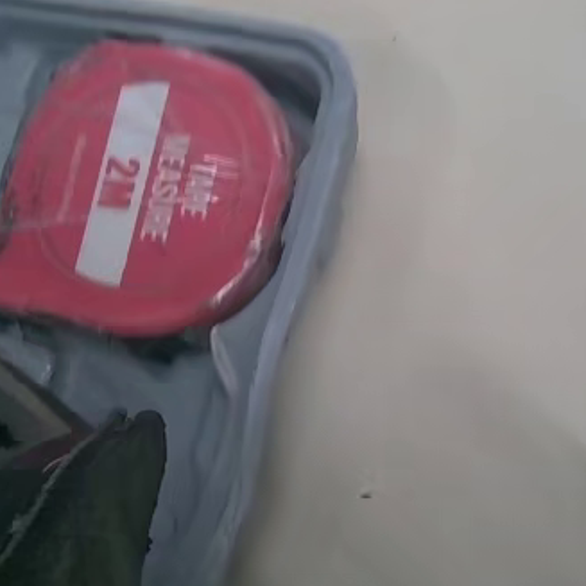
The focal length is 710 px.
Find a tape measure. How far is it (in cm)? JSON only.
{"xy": [135, 224], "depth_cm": 13.0}
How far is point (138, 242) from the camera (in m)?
0.129
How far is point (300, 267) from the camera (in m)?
0.127
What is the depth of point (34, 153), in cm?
13.5
